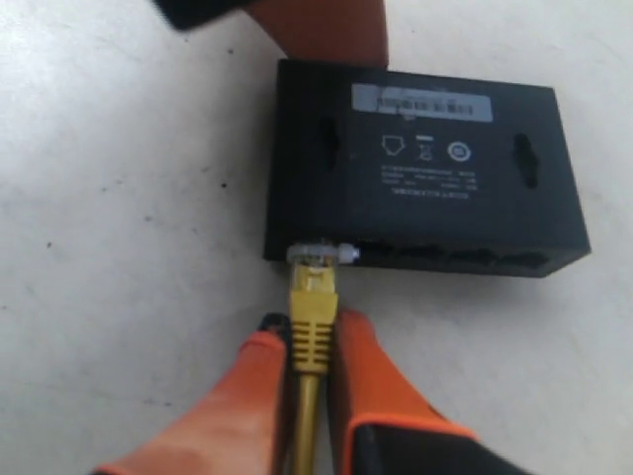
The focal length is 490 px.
### What three-part shift, in the hand's frame, reaches the white label at [453, 106]? [inches]
1.5 inches right / 2.1 inches up / 1.2 inches forward

### How far are the pincers' tips from the black network box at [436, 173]? [inches]
2.1 inches

